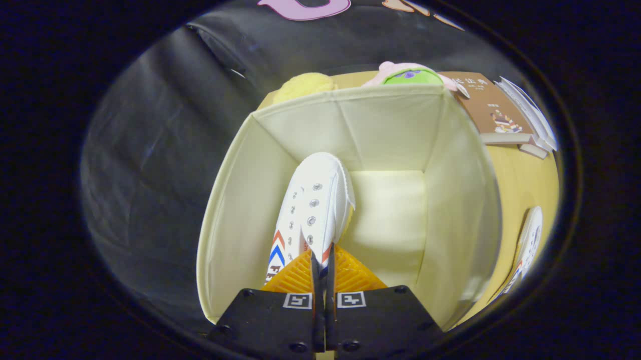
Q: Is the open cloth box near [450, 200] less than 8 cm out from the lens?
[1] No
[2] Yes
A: 1
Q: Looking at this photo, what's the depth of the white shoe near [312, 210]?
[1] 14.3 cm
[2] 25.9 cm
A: 1
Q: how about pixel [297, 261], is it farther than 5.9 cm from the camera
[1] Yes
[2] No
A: 1
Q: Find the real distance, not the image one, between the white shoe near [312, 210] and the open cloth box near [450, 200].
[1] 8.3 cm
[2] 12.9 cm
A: 2
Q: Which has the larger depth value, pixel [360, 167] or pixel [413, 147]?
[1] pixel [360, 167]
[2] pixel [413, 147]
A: 1
